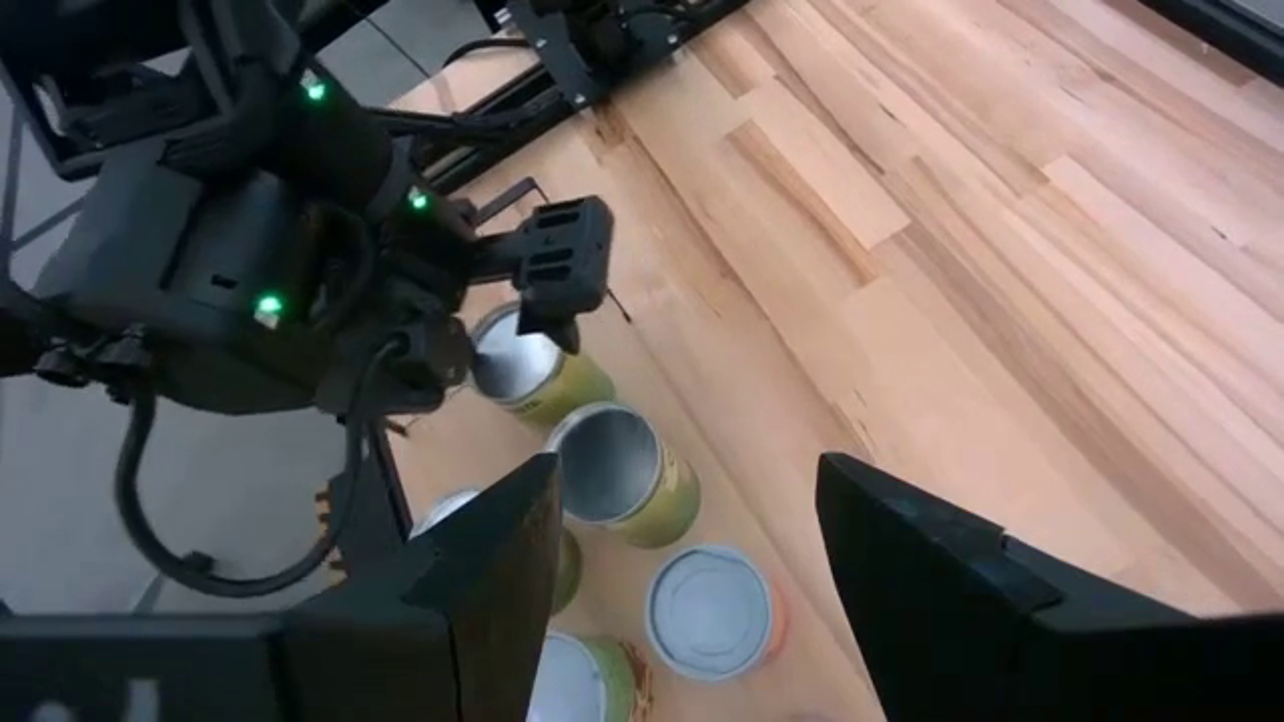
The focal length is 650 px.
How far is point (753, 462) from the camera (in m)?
0.471
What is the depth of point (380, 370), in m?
0.249
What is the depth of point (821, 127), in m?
0.570
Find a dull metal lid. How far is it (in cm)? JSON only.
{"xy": [514, 362], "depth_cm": 39.9}
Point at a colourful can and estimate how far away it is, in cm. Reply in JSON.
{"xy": [715, 604], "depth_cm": 32.6}
